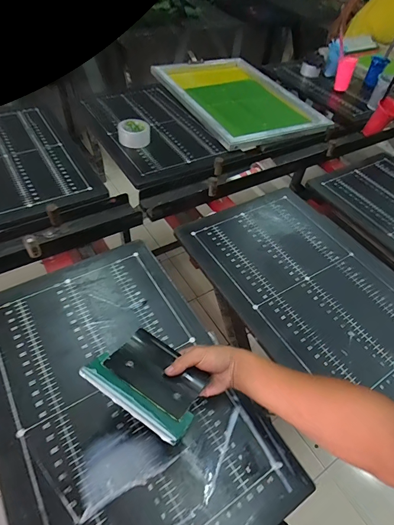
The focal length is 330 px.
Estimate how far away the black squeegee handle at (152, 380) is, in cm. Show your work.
Opposite edges: (121, 346), (196, 399)
Real size: about 14.1 cm
Apparent size = sqrt((196 - 121)^2 + (399 - 346)^2) = 92 px
Distance from the camera = focal length * real size / apparent size = 330 * 14.1 / 92 = 50.6 cm
